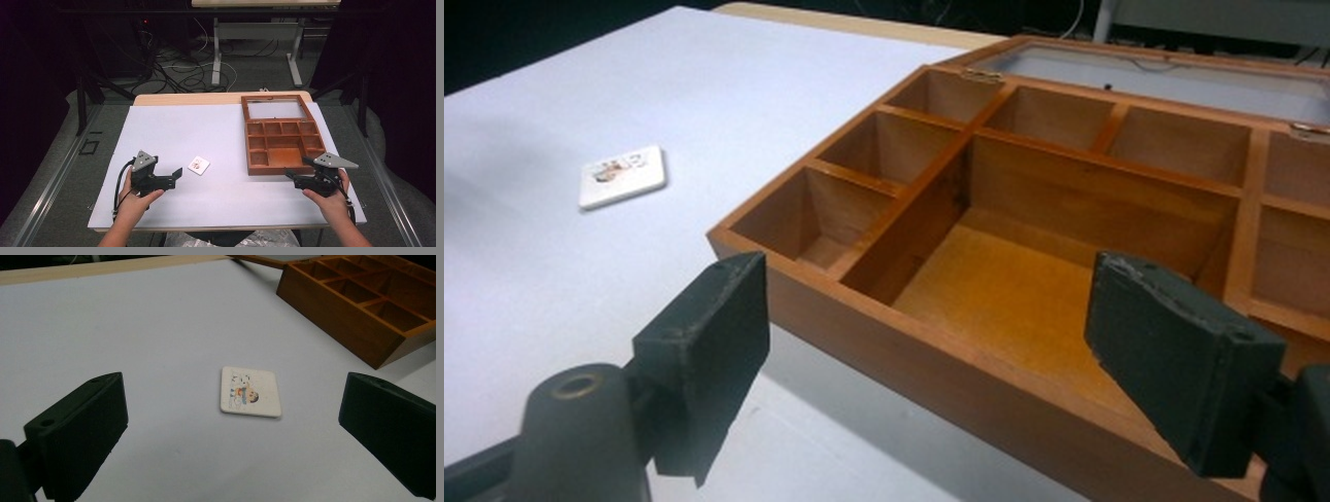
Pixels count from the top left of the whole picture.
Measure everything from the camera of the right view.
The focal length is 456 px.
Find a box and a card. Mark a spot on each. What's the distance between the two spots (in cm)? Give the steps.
Box: at (862, 314), depth ~ 16.2 cm
Card: at (622, 177), depth ~ 32.9 cm
Difference across the image ~ 19.9 cm
Depth difference = 32.9 - 16.2 = 16.7 cm
Distance = sqrt(difference across the image**2 + depth difference**2) = sqrt(19.9**2 + 16.7**2) = 26.0 cm
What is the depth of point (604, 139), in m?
0.38
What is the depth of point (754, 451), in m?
0.18
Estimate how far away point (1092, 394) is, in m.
0.18
